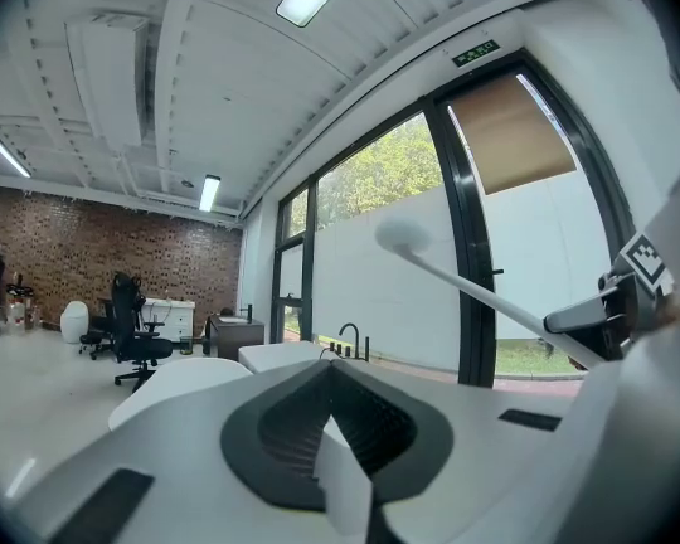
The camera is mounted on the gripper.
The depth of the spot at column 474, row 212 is 113.5 cm.
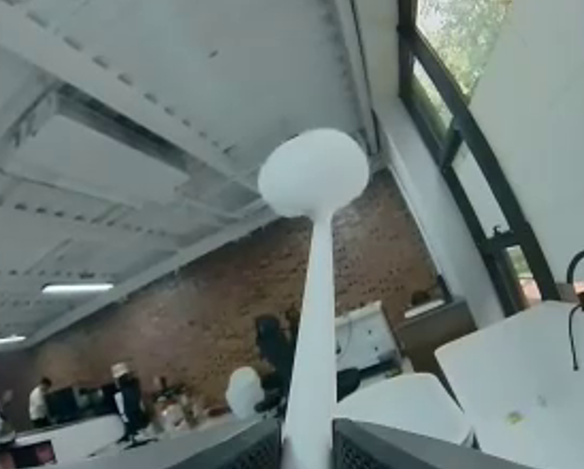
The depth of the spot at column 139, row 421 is 490.9 cm.
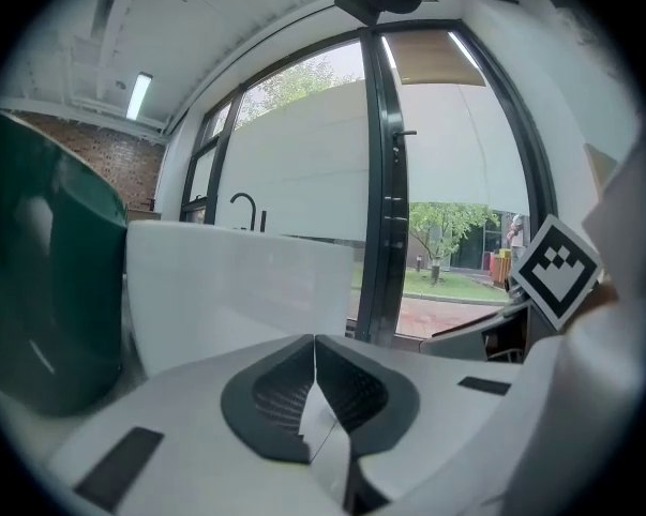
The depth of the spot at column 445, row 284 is 77.9 cm.
